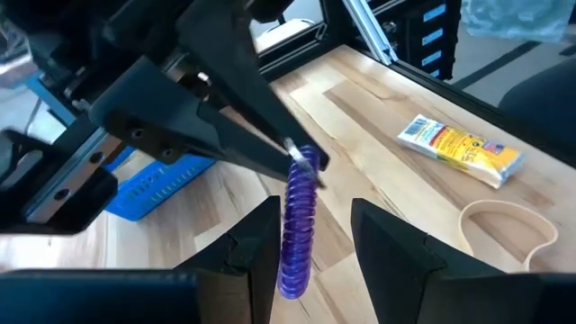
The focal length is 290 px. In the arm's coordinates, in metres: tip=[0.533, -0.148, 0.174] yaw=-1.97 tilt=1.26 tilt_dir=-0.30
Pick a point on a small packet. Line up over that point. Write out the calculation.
Small packet: at (477, 156)
Where the gripper would land: (316, 215)
Offset right in the picture: about 0.121 m
Offset up in the picture: about 0.120 m
Picture right, in the arm's axes = (cos(yaw), sin(yaw)) = (cos(-1.97), sin(-1.97)) = (-0.389, -0.921)
Picture up, in the arm's axes = (-sin(yaw), cos(yaw)) = (0.921, -0.389)
Move = offset right * picture right + offset up * picture up = 0.121 * (-0.389, -0.921) + 0.120 * (0.921, -0.389) = (0.063, -0.158) m
Goal = tip + move = (0.533, -0.148) + (0.063, -0.158) = (0.596, -0.306) m
Distance to move = sqrt(0.063^2 + (-0.158)^2) = 0.170 m
Lined up before moving (within 0.02 m)? 0.170 >= 0.02, so no
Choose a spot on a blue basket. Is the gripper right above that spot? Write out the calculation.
Blue basket: at (160, 179)
Where the gripper would land: (316, 215)
Offset right in the picture: about -0.188 m
Offset up in the picture: about 0.169 m
Picture right, in the arm's axes = (cos(yaw), sin(yaw)) = (cos(-1.97), sin(-1.97)) = (-0.389, -0.921)
Picture up, in the arm's axes = (-sin(yaw), cos(yaw)) = (0.921, -0.389)
Move = offset right * picture right + offset up * picture up = -0.188 * (-0.389, -0.921) + 0.169 * (0.921, -0.389) = (0.229, 0.107) m
Goal = tip + move = (0.533, -0.148) + (0.229, 0.107) = (0.762, -0.041) m
Distance to move = sqrt(0.229^2 + 0.107^2) = 0.253 m
Lined up (within 0.02 m)? 0.253 >= 0.02, so no
